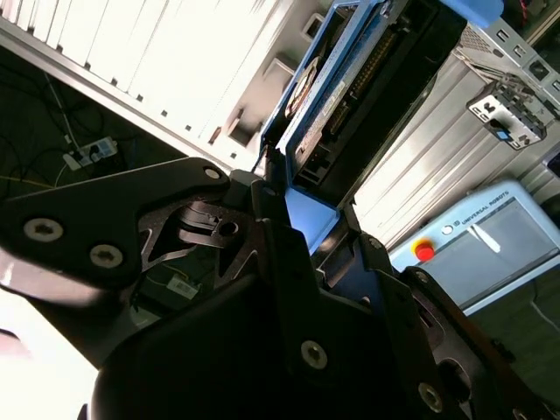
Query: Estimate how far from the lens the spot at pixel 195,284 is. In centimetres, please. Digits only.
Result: 177.0
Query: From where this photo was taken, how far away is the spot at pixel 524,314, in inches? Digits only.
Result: 72.6
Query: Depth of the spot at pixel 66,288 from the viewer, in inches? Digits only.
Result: 2.4
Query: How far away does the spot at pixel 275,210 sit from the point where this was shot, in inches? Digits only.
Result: 4.2
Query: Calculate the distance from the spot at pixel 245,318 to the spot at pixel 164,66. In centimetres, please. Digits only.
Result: 48.6
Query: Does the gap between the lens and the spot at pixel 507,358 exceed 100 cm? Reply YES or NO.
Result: YES
